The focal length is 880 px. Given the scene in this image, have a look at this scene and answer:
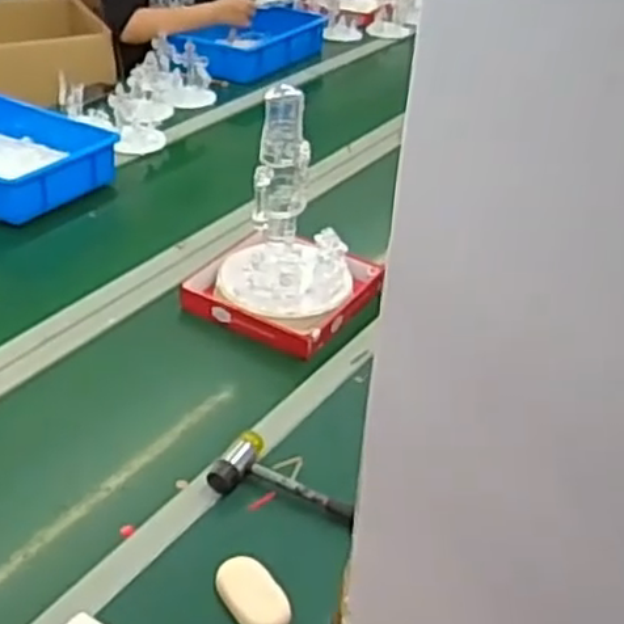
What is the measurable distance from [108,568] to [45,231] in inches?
30.52

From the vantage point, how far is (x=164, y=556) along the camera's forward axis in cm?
95.1

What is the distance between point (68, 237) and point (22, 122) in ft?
1.288

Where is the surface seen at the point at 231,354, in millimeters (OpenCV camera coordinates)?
(-121, 63, 1327)

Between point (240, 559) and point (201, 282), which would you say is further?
point (201, 282)

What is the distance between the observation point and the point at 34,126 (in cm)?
176.6

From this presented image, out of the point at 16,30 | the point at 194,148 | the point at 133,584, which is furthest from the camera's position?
the point at 16,30

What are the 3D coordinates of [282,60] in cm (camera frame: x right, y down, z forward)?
(-7.7, -64.5, 224.1)

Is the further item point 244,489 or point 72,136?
point 72,136

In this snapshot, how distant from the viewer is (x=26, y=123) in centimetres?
176.5

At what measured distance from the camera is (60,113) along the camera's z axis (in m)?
1.786

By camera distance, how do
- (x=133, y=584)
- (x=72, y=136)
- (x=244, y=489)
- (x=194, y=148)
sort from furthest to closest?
1. (x=194, y=148)
2. (x=72, y=136)
3. (x=244, y=489)
4. (x=133, y=584)

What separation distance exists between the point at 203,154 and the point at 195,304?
2.838 feet

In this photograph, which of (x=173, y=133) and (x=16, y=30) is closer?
(x=173, y=133)

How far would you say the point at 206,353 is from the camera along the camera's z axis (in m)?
1.338

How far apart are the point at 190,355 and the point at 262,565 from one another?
0.479 meters

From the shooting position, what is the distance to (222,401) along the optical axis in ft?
4.385

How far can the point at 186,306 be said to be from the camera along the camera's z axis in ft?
4.339

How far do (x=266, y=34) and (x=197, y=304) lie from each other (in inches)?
45.51

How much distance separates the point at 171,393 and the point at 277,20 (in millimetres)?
1246

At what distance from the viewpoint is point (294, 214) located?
4.236ft

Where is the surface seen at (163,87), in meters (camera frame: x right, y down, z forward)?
(-0.341, -0.514, 1.996)

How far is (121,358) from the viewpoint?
4.441 ft
